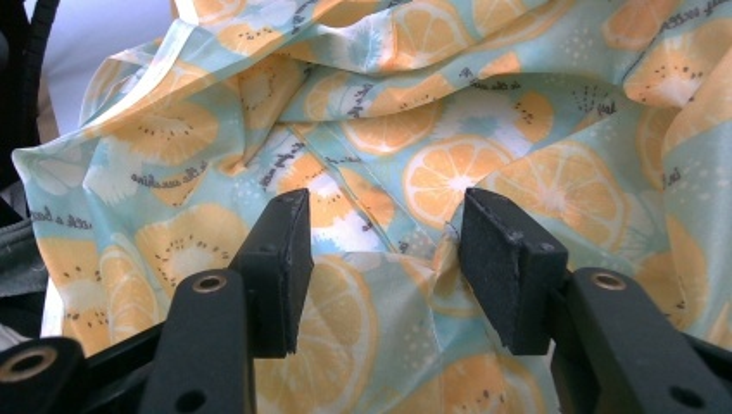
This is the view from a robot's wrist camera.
the cloth at x=432, y=121 distance from viewpoint - 166 mm
point x=132, y=321 distance from viewpoint - 107 mm
point x=114, y=264 distance from viewpoint - 118 mm
point x=454, y=181 distance from viewpoint - 154 mm
point x=425, y=109 distance from viewpoint - 167 mm
point x=384, y=66 distance from viewpoint - 157 mm
sensor-to-point x=285, y=197 distance - 109 mm
point x=221, y=180 camera depth - 162 mm
